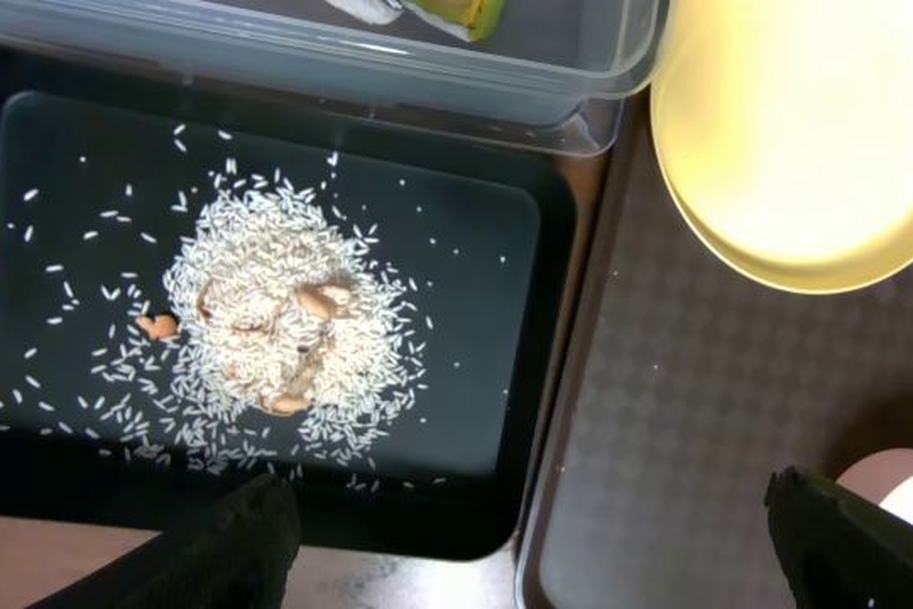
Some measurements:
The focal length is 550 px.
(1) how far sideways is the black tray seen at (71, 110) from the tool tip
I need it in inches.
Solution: left 8.1 in
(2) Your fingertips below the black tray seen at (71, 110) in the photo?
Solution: yes
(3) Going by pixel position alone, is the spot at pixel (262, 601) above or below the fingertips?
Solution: below
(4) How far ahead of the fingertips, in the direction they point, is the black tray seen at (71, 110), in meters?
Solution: 0.188 m
